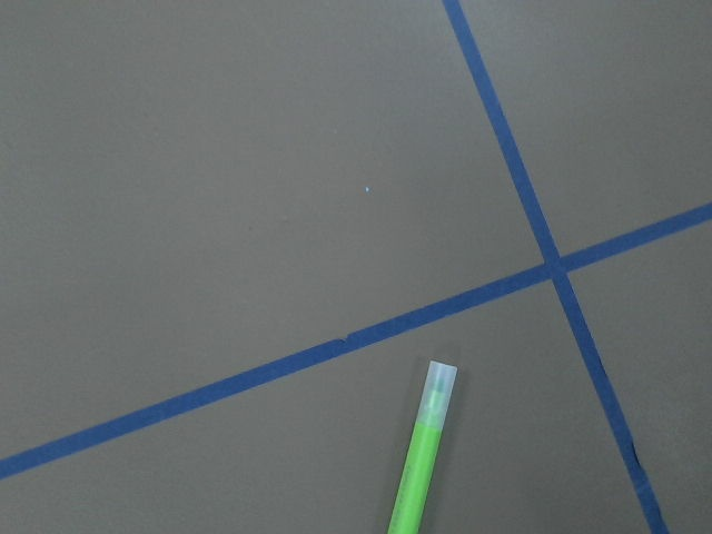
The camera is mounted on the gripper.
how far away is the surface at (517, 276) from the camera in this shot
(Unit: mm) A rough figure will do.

269

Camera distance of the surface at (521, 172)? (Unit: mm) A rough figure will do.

272

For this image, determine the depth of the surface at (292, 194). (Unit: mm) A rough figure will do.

265

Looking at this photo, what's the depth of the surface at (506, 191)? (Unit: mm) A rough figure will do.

271

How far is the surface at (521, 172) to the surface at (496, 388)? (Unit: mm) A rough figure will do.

113

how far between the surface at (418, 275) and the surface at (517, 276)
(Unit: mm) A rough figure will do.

52

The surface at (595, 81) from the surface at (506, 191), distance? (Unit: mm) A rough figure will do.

79

